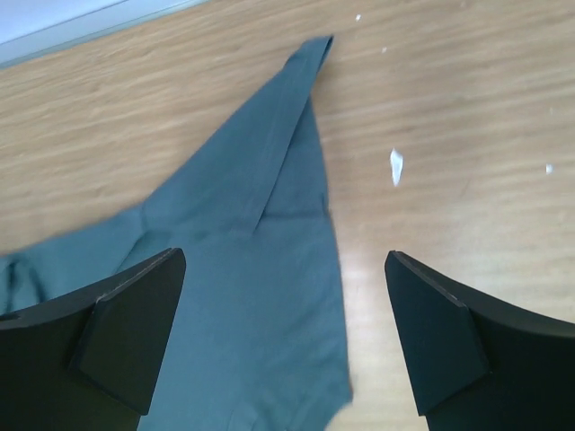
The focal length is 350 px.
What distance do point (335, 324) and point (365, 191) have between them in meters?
0.127

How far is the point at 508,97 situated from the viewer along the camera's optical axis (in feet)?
0.923

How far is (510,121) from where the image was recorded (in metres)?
0.282

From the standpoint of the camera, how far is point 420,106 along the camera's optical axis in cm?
29.8

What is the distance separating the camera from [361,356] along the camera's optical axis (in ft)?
1.070

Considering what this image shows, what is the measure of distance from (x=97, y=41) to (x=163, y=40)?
0.264ft

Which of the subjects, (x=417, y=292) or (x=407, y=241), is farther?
(x=407, y=241)

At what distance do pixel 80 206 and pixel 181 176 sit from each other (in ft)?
0.471

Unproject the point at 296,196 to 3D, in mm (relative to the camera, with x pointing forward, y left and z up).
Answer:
(329, -7, 18)

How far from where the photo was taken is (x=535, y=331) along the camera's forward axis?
6.2 centimetres

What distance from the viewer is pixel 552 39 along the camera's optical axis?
0.271 m

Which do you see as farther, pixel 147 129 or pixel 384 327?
pixel 147 129

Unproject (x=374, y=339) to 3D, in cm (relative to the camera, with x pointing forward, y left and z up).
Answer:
(32.2, -7.8, -11.5)

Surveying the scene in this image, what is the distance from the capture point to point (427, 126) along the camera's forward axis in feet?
0.977

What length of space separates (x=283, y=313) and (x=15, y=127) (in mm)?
379

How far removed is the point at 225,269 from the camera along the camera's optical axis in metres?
0.354

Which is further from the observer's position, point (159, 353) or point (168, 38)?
point (168, 38)
